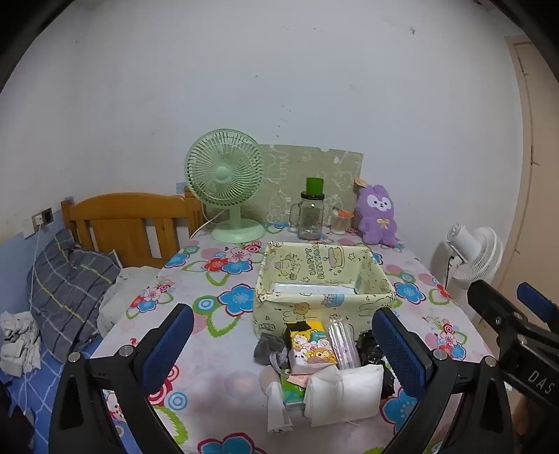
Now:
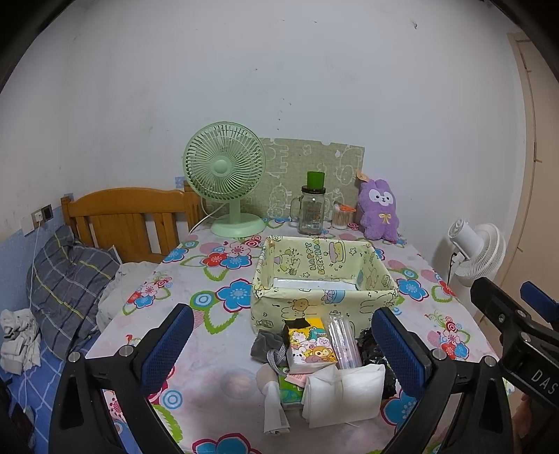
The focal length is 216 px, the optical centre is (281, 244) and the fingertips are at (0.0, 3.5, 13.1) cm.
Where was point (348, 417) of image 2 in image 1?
[348, 415]
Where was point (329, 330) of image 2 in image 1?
[329, 333]
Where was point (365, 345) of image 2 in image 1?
[364, 347]
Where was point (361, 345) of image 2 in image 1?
[360, 346]
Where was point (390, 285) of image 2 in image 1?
[387, 289]
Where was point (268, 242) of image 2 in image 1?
[269, 248]
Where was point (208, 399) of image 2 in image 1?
[213, 400]
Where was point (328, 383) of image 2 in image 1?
[329, 383]
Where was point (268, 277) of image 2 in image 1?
[269, 282]
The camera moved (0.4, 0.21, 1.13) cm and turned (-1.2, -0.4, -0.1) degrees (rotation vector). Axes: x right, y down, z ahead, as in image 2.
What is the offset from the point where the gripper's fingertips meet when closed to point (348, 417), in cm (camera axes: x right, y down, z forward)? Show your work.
Same point in image 1: (348, 415)
Lens distortion: too large to triangulate
Depth ≈ 16.9 cm
Right of the camera ≈ 7.2 cm
Down from the camera ≈ 18.8 cm
From the fingertips = (right, down, depth) − fingertips = (7.2, 18.8, 16.9) − (0.0, 3.5, 13.1) = (7.2, 15.3, 3.8) cm
Between the fingers? no
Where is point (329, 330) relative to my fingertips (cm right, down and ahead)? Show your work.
Same point in image 1: (329, 333)
Lens distortion: small
Corrected for the turn = (329, 333) rotated by (1.2, 0.4, 0.1) degrees = (330, 328)
Disparity in y = 328 − 330 = -2 px, too small to triangulate
Depth ≈ 24.3 cm
Right of the camera ≈ 5.8 cm
Down from the camera ≈ 10.6 cm
From the fingertips = (right, down, depth) − fingertips = (5.8, 10.6, 24.3) − (0.0, 3.5, 13.1) = (5.8, 7.1, 11.2) cm
Between the fingers? no
